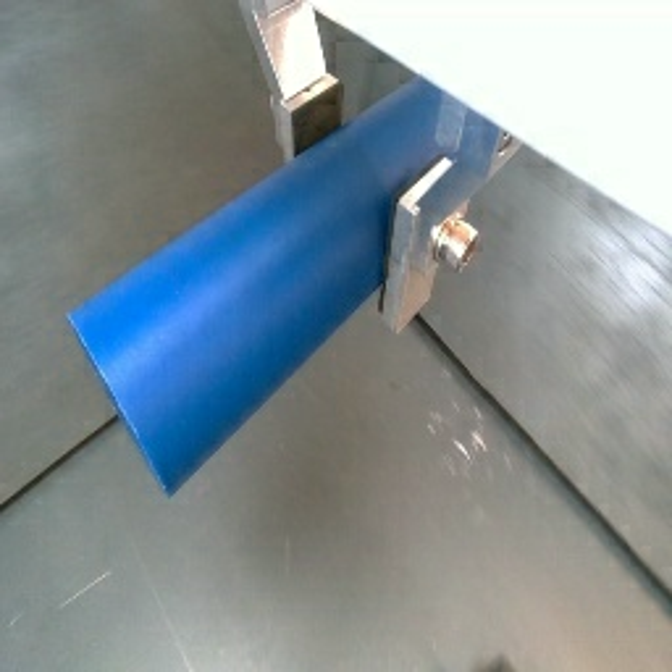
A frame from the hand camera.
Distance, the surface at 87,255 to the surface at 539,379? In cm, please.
32.8 cm or so.
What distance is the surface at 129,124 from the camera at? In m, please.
Its depth is about 0.280 m.
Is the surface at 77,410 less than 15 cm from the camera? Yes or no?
No
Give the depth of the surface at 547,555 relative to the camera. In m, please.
I'd estimate 0.279 m.
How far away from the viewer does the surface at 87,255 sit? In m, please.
The camera is 0.275 m from the surface at 87,255.
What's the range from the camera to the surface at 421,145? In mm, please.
140 mm from the camera.
